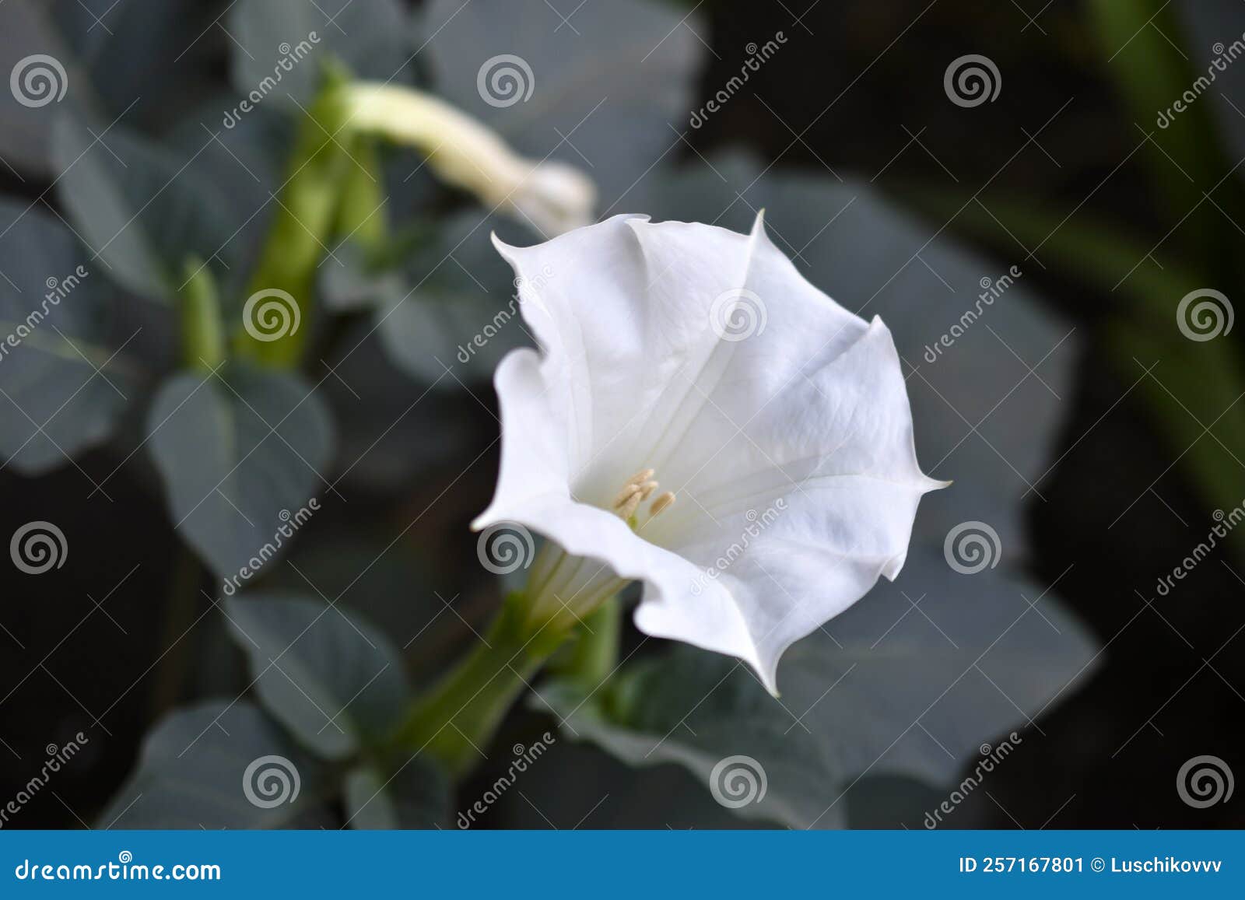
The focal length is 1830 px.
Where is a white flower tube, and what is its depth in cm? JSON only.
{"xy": [703, 437], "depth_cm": 39.7}
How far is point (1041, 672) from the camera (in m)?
0.461
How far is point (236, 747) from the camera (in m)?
0.411
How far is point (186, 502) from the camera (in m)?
0.414
